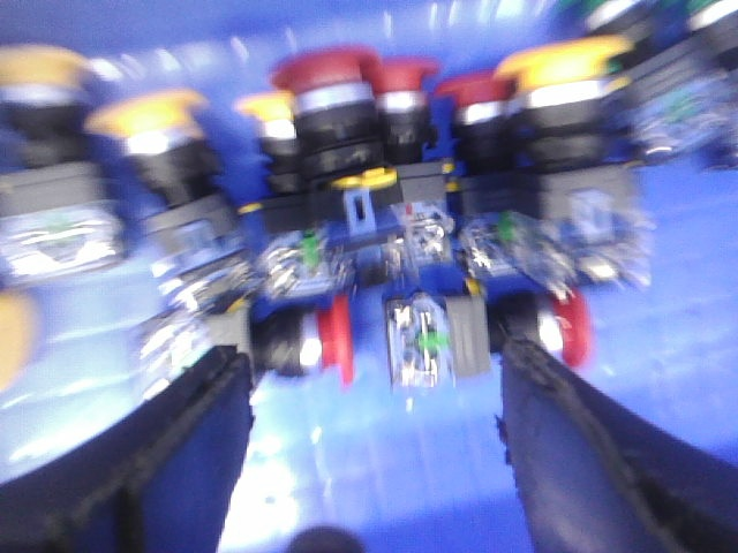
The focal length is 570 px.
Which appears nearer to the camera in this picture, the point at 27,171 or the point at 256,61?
the point at 27,171

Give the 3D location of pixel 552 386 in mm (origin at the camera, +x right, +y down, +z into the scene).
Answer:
(31, 22, 96)

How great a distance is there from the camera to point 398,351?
202 mm

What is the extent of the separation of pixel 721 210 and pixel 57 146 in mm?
265

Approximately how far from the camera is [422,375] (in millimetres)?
202

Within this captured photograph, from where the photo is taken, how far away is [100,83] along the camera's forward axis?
19.5 cm

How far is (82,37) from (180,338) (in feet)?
0.348

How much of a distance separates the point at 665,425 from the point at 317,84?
0.210m

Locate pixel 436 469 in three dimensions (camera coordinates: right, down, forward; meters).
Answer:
(0.029, 0.094, 0.247)

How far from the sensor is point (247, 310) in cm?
18.9

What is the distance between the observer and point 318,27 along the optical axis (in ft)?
0.685

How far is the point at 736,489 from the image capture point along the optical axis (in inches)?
2.61

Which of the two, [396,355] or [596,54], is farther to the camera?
[396,355]

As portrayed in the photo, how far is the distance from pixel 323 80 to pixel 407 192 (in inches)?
1.80

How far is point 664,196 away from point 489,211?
102 millimetres

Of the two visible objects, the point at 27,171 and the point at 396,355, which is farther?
the point at 396,355

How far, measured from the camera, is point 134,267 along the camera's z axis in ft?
0.700

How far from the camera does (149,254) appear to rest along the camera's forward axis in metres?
0.215

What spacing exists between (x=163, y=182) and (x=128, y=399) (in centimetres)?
9.2

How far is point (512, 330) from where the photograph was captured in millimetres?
203

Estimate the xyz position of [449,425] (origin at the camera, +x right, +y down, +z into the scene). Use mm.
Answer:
(34, 74, 246)
